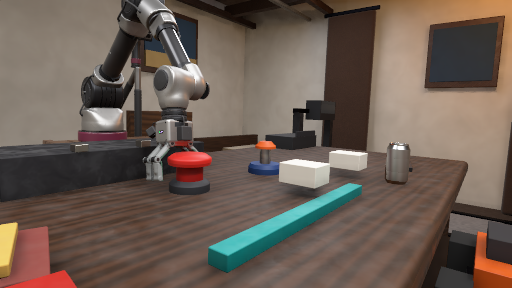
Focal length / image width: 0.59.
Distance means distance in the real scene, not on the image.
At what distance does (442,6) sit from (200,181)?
13.367 feet

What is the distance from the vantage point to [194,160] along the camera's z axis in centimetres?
70.1

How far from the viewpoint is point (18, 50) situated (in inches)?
112.33

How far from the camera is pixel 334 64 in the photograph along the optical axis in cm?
421.6

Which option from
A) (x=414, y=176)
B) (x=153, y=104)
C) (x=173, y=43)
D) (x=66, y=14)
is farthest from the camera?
(x=153, y=104)

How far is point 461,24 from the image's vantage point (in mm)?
3454

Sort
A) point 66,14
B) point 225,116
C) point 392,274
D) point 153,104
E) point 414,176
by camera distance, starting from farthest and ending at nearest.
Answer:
point 225,116
point 153,104
point 66,14
point 414,176
point 392,274

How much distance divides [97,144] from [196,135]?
12.639 ft

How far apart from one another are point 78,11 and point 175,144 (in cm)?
330.9

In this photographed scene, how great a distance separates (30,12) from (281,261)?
359.6 centimetres

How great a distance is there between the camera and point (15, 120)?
9.458 ft

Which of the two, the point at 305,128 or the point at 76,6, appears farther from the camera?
the point at 305,128

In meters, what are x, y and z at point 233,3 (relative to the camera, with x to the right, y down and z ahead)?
(-0.359, -2.240, 4.865)

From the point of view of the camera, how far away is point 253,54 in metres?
5.31

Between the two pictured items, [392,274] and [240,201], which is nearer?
[392,274]

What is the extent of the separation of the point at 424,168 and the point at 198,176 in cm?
91.6

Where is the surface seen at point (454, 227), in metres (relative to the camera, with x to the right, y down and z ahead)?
(1.469, 0.618, 2.258)

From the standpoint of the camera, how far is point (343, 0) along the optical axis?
4305mm

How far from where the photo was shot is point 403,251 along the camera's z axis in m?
0.45

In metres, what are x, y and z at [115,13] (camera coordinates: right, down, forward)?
(-1.631, -1.515, 3.542)

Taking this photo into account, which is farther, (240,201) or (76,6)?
(76,6)

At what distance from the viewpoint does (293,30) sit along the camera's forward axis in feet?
15.79

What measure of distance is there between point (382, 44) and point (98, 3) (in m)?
3.49
